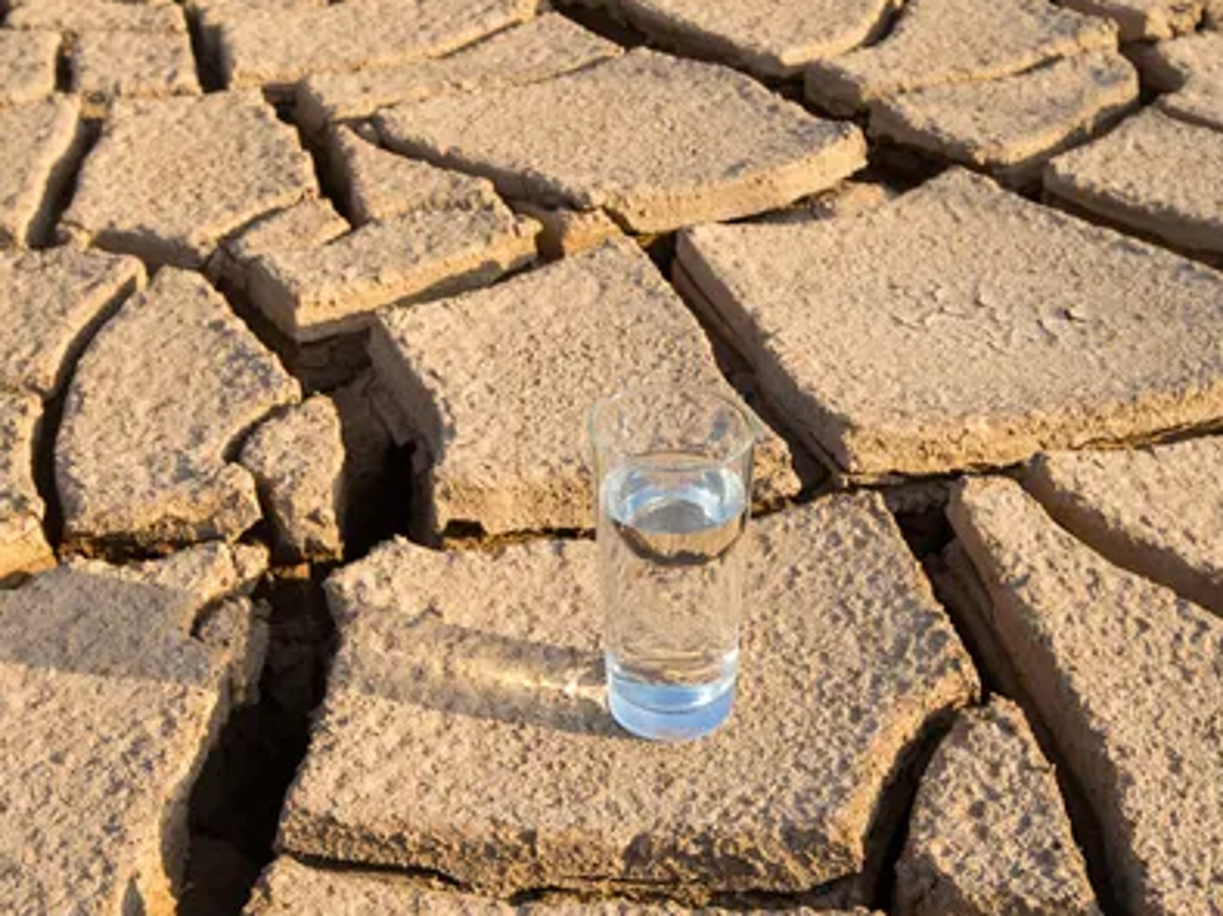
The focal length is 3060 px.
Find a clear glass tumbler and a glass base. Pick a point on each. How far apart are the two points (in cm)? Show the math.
Clear glass tumbler: pixel (672, 554), depth ≈ 118.3 cm
Glass base: pixel (668, 706), depth ≈ 120.2 cm
Difference across the image ≈ 6.0 cm
Depth difference = 120.2 − 118.3 = 1.9 cm
Total distance = √(difference across the image² + depth difference²) = √(6.0² + 1.9²) = 6.3 cm
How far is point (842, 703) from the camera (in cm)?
121.9
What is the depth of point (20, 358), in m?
1.426
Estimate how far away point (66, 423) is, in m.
1.385
